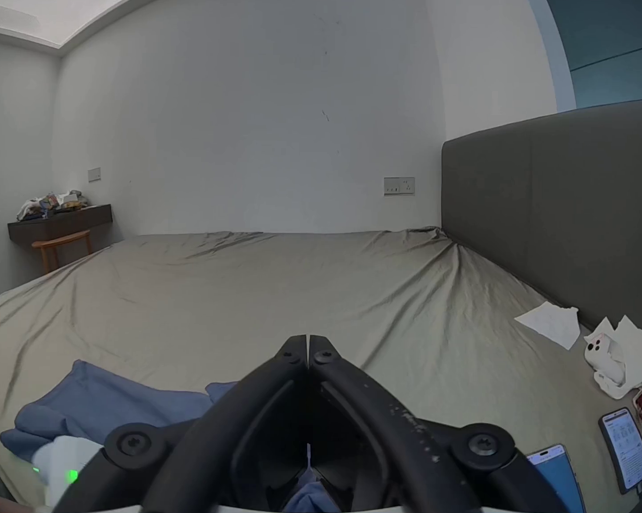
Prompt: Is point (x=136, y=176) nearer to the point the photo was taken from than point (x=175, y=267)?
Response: No

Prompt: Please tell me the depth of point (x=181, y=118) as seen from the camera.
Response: 1.24 meters

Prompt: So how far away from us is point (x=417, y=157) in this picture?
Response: 1.26 meters

